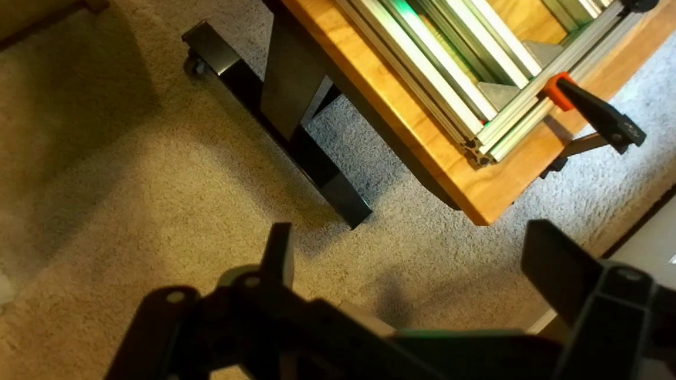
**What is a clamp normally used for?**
It is used to hold things firmly in place.

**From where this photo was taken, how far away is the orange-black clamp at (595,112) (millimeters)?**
It's roughly 436 millimeters from the lens.

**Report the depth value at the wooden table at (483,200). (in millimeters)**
I'd estimate 469 millimeters.

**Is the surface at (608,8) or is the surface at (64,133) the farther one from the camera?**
It's the surface at (64,133).

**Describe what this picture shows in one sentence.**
A black gripper is seen above a beige carpet, near a wooden table with black legs that has metal rails and an orange and black clamp on it.

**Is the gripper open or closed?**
It is open.

